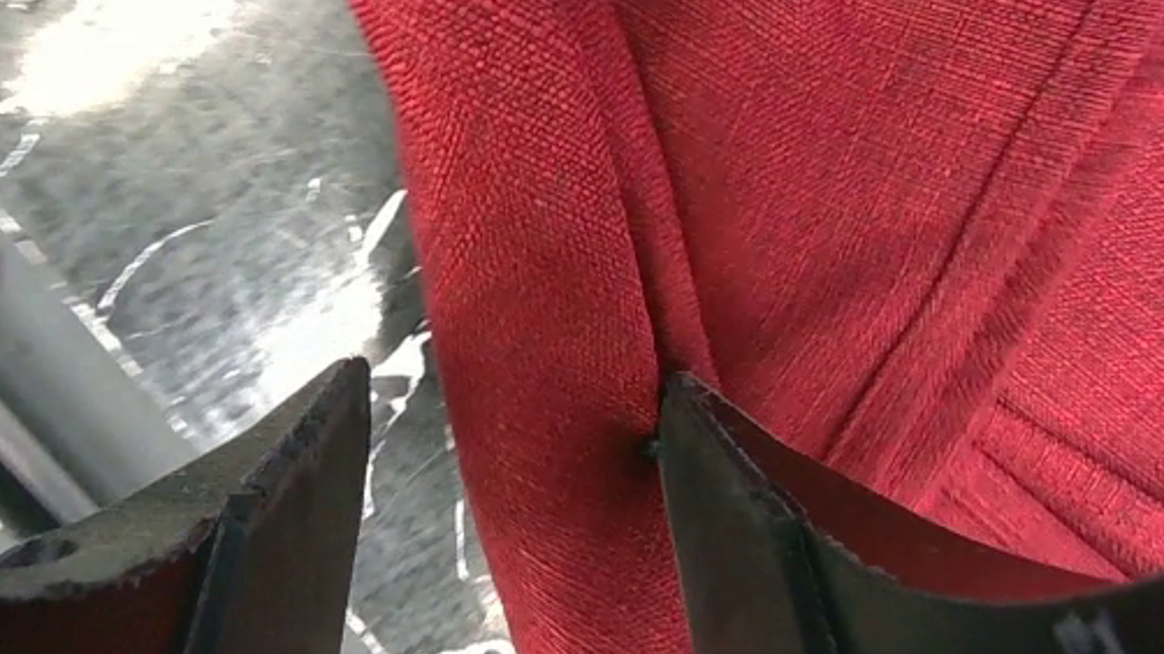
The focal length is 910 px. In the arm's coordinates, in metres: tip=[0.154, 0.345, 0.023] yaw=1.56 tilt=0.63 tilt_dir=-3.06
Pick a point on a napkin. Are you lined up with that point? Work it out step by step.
Napkin: pixel (877, 128)
Where the gripper would land if lowered straight down: (504, 394)
Offset right in the picture ≈ 0.060 m
Offset up in the picture ≈ 0.043 m
Picture right, in the arm's axes = (cos(yaw), sin(yaw)) = (cos(1.56), sin(1.56)) = (0.011, 1.000)
Picture up, in the arm's axes = (-sin(yaw), cos(yaw)) = (-1.000, 0.011)
Move = offset right · picture right + offset up · picture up = 0.060 · (0.011, 1.000) + 0.043 · (-1.000, 0.011) = (-0.042, 0.060) m
New position = tip + move = (0.154, 0.345) + (-0.042, 0.060) = (0.112, 0.405) m
Length of the move = √((-0.042)² + 0.060²) = 0.073 m
Lined up (within 0.02 m)? 0.073 ≥ 0.02, so no
